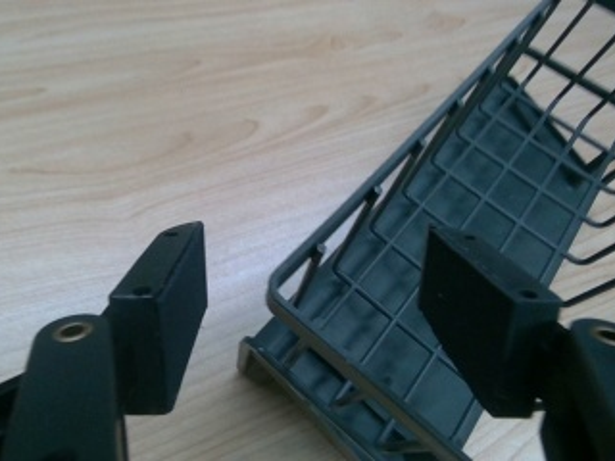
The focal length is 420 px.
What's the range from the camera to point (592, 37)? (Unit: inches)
15.2 inches.
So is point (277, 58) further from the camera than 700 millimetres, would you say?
No.
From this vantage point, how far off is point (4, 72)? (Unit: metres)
0.243 metres.
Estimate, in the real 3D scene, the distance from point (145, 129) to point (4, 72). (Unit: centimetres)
9.8 centimetres.
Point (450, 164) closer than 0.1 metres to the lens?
No.
